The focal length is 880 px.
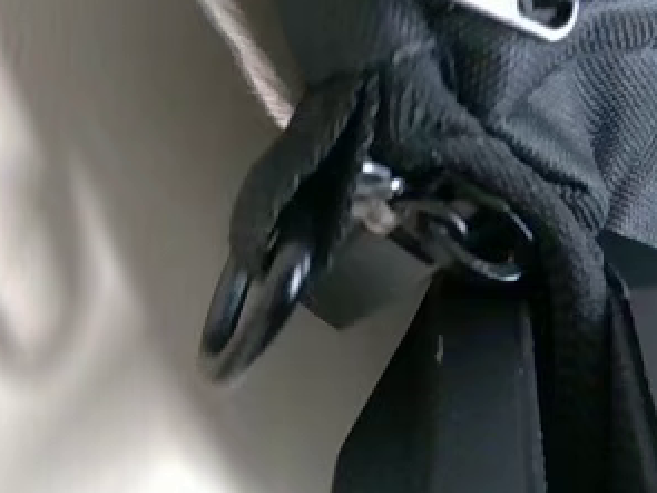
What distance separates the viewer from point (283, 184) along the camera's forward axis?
7.5cm

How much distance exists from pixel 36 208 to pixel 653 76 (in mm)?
73

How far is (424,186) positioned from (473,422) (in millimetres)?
21

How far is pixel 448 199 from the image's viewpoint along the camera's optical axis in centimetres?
7.4

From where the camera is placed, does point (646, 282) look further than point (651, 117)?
No

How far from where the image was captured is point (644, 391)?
0.213ft

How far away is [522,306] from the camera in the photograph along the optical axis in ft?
0.24

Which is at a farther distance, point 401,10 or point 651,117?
point 651,117

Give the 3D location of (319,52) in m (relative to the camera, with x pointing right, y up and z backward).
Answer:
(-0.001, 0.017, -0.076)

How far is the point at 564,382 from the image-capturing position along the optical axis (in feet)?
0.24

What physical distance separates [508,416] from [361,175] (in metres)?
0.02

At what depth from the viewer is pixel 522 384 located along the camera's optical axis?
0.218 feet

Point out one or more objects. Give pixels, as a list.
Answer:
- strap ring (255, 284)

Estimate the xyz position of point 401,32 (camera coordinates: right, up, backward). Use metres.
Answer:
(0.006, 0.018, -0.074)

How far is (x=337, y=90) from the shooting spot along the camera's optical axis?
0.243ft

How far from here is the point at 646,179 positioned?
0.10 meters
